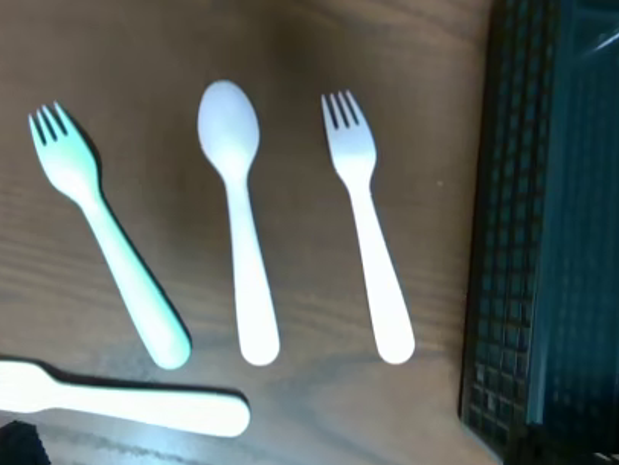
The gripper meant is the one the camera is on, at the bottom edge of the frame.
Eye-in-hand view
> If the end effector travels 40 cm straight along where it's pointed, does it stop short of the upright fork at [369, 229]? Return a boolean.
False
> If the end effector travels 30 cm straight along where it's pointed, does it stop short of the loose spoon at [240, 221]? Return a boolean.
False
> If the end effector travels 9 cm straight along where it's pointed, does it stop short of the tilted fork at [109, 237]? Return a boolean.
True
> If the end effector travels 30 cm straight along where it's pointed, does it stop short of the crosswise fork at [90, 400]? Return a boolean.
False
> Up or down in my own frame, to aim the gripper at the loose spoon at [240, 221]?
Down.
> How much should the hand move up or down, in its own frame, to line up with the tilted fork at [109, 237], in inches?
1.1 in down.
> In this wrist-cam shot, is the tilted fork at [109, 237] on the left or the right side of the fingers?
Left.
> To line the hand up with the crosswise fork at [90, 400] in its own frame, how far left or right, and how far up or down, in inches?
3.8 in left, 4.2 in down.
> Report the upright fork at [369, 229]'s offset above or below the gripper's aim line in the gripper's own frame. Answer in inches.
1.2 in down.
